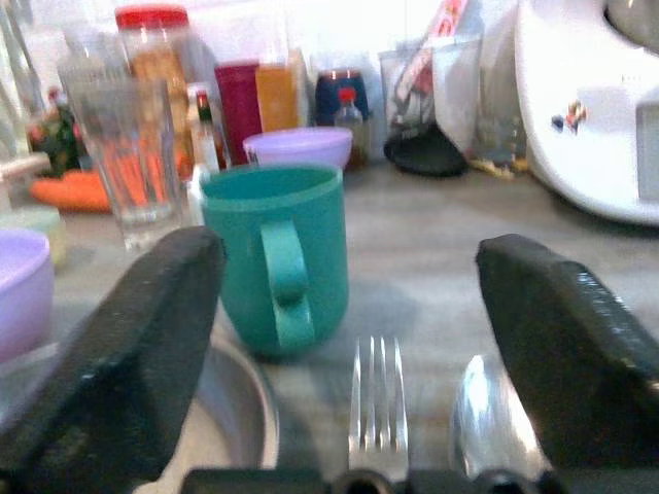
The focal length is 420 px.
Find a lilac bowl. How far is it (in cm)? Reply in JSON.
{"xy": [327, 153], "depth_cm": 48.2}
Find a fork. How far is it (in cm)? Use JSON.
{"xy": [376, 443], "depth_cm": 16.3}
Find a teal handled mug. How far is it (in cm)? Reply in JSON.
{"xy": [278, 218], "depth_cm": 17.9}
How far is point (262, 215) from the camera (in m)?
0.177
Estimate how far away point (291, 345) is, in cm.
16.8
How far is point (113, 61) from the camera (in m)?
0.659
